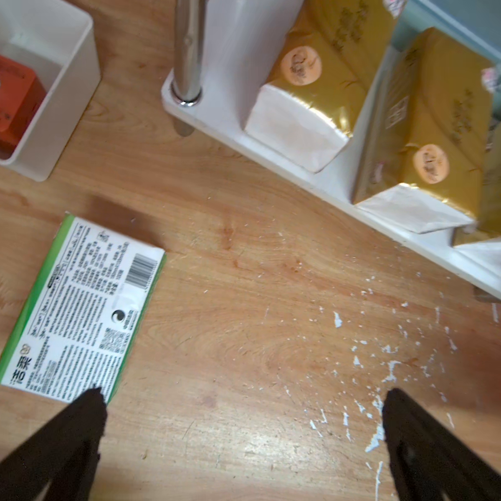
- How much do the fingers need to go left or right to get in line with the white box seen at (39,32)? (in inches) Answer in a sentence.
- Seen from the wrist camera, the white box seen at (39,32) is offset from the fingertips by 8.0 inches to the left.
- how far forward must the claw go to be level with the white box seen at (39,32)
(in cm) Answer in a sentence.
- In the gripper's forward direction, the gap from the tips to the white box seen at (39,32) measures 28.0 centimetres.
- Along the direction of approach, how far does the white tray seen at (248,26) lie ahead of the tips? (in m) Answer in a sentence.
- Projected onto the approach axis, the distance from the fingertips to the white tray seen at (248,26) comes to 0.290 metres.
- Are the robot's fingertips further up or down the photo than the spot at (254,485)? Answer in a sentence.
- The robot's fingertips are further up in the photo.
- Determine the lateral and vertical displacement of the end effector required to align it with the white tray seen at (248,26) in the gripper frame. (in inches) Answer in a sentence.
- In the tool frame, pointing the fingers straight at the white tray seen at (248,26) calls for a shift of 0.3 inches to the right and 5.6 inches up.
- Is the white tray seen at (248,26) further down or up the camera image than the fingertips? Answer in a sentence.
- The white tray seen at (248,26) is further up in the camera image.
